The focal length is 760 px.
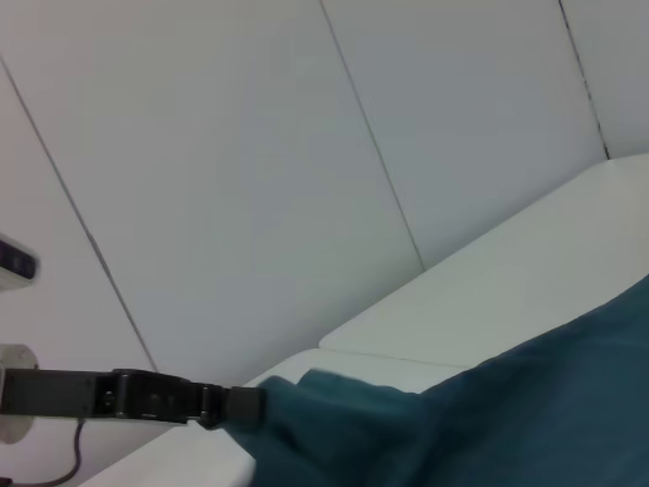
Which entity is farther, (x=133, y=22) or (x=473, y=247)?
(x=473, y=247)

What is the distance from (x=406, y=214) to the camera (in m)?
1.05

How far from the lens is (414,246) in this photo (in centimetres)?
105.4

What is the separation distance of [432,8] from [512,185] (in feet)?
0.93

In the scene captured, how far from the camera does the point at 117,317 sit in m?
0.85

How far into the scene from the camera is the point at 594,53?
3.757ft

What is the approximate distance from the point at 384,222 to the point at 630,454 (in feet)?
2.01

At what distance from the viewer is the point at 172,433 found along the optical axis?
819mm

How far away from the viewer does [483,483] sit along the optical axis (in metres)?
0.47

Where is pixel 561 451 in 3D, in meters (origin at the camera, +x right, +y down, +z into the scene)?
(0.148, 0.130, 0.473)

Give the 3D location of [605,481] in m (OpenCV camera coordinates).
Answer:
(0.159, 0.134, 0.428)

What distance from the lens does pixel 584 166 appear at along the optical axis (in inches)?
47.13

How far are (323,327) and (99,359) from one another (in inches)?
11.05

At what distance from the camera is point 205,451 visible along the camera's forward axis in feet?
2.41

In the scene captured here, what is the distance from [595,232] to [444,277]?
188 millimetres

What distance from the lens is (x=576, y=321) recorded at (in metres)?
0.64

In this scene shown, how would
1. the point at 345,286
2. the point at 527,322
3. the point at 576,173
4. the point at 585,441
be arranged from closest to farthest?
the point at 585,441
the point at 527,322
the point at 345,286
the point at 576,173

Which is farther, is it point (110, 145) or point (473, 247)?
point (473, 247)

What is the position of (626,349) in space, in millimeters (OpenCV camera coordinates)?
(226, 79, 566)

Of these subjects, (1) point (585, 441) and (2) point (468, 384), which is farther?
(2) point (468, 384)

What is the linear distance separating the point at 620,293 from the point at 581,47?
0.61 metres

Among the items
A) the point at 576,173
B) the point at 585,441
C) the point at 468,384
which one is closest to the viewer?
the point at 585,441

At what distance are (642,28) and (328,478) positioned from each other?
2.791ft
